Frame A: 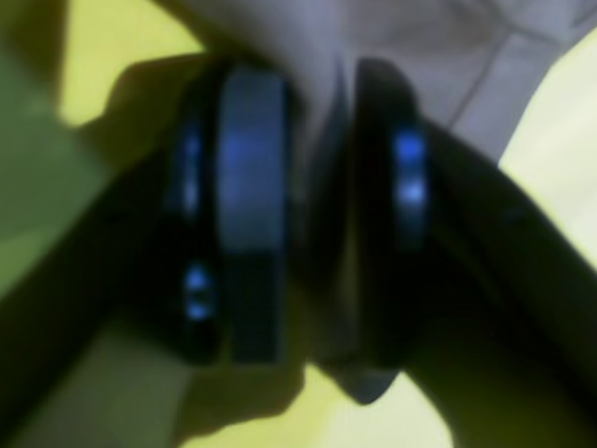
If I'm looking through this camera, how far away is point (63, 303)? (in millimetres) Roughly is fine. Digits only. 72
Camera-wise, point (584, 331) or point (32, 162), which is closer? point (584, 331)
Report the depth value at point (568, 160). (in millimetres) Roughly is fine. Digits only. 171
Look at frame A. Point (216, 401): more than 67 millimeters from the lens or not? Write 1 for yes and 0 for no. 1
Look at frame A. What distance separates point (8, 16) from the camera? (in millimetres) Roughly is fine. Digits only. 99
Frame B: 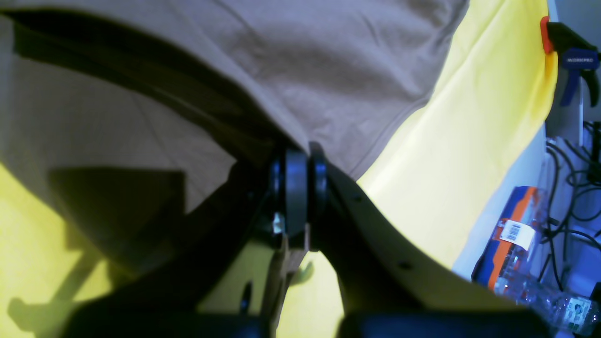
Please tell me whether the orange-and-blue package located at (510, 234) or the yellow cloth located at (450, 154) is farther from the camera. orange-and-blue package
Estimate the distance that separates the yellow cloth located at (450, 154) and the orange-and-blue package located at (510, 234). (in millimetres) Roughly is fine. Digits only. 231
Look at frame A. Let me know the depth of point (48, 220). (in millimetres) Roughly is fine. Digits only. 117
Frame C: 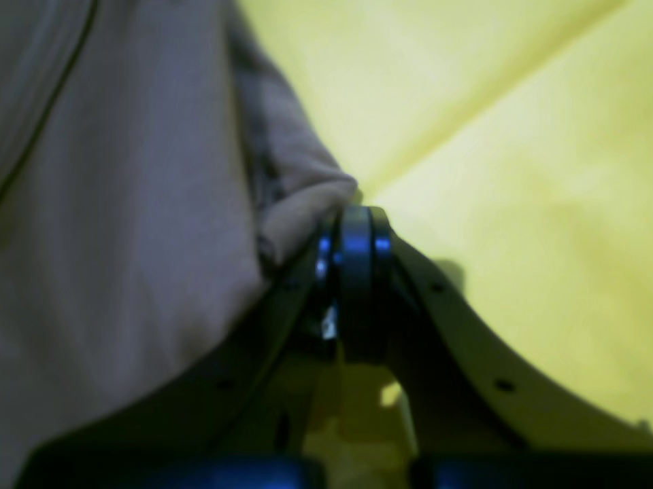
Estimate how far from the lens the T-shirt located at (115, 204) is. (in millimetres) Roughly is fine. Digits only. 139
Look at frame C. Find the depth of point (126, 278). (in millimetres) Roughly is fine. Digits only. 137
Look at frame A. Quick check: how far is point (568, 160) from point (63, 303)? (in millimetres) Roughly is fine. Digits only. 133
